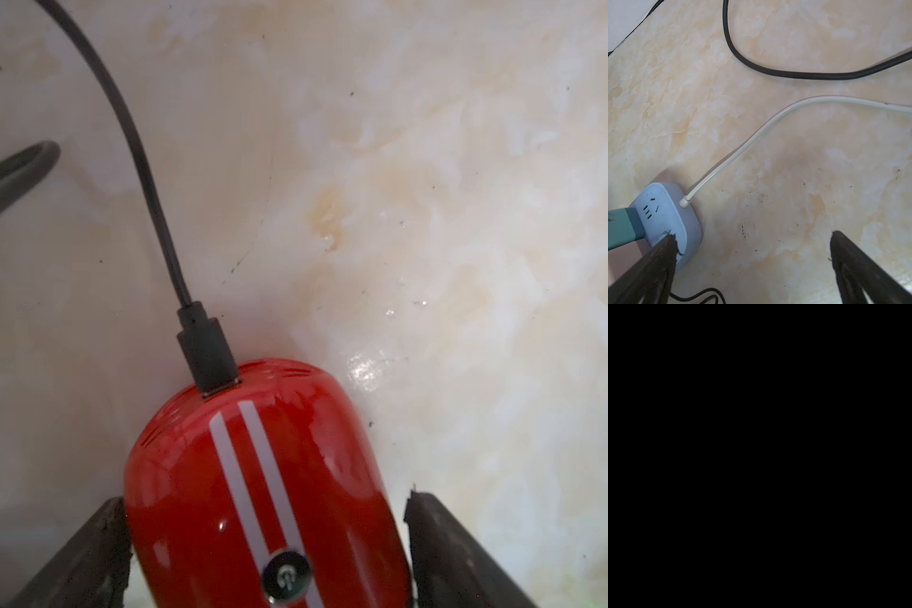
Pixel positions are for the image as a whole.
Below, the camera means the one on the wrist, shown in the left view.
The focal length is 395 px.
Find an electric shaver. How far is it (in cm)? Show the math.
Location: (263, 513)
Edge pixels: (145, 570), (383, 491)
Apparent size = √((383 − 145)² + (570 − 491)²) = 251 px
True size ≈ 4.8 cm
Distance = focal length × true size / apparent size = 395 × 4.8 / 251 = 7.6 cm
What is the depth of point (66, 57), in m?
0.09
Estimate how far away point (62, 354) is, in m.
0.10
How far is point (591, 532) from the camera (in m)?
0.14
